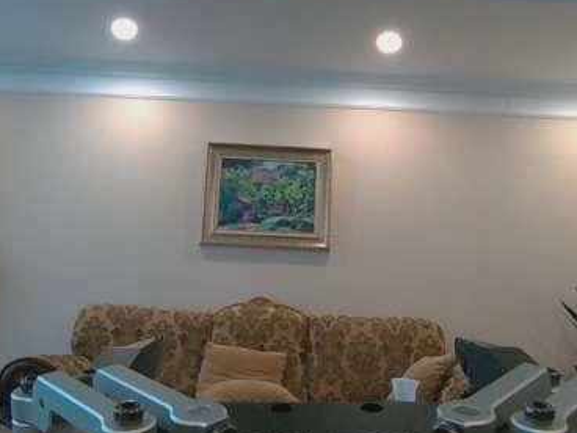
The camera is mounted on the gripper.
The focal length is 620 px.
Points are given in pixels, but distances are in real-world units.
How far does the spot at pixel (544,242) sit from the spot at pixel (83,40)?
307 cm
Tell me the distance between the spot at pixel (405,58) and the spot at pixel (52,283).
251 cm
What's the depth to the spot at pixel (373,311)?
365 cm
What is the depth value of the spot at pixel (405,58)?
377 cm
What's the range from the camera to the spot at pixel (52,283)?
358 cm
